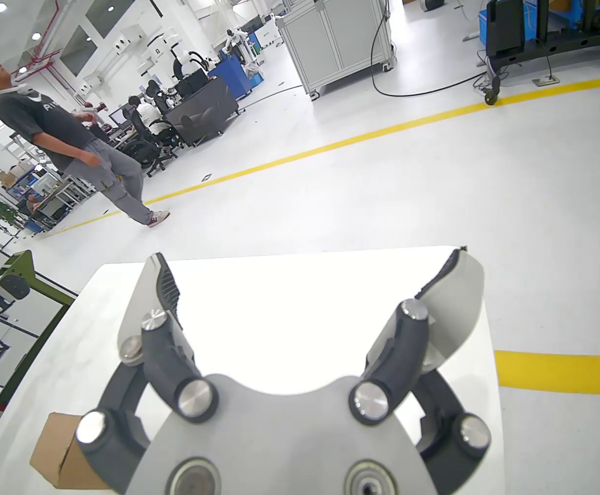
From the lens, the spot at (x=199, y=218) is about 1929 millimeters away.
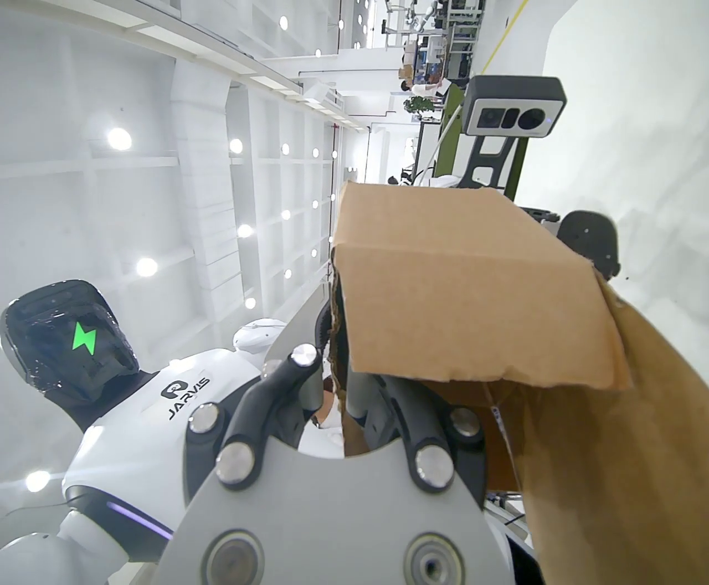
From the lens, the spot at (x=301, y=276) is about 6397 millimeters away.
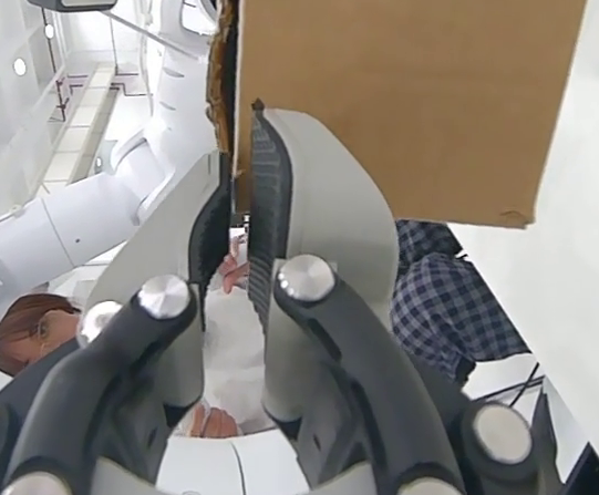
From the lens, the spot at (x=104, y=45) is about 5954 millimeters away.
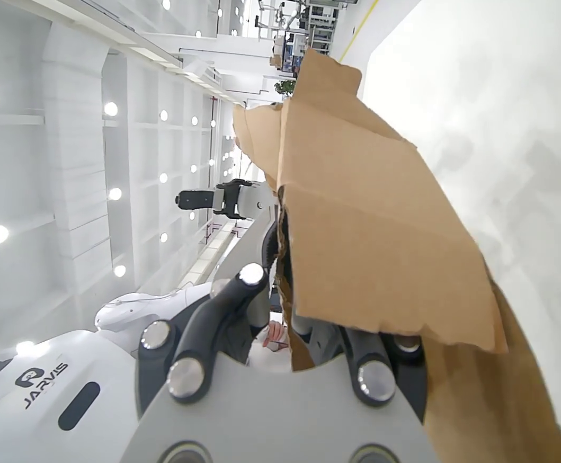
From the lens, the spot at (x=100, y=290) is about 4295 millimeters away.
